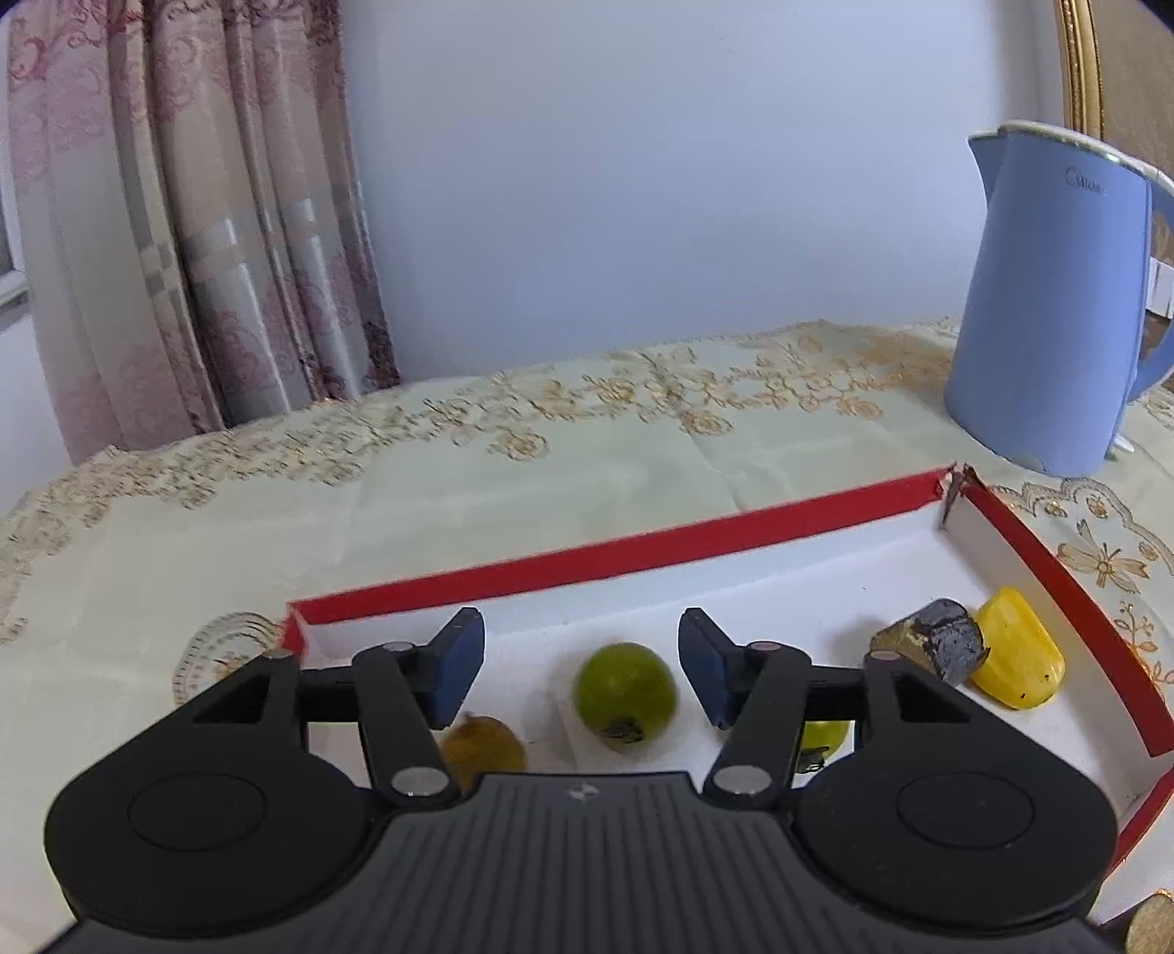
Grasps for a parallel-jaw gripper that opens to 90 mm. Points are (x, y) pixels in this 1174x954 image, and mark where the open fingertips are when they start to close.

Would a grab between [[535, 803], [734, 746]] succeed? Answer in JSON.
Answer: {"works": false, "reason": "slips"}

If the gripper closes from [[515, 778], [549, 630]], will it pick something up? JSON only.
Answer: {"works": false, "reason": "misses"}

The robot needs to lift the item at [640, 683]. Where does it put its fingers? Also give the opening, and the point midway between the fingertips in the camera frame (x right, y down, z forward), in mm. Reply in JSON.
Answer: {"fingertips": [[544, 718], [704, 709]], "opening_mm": 55, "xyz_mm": [14, 77, 176]}

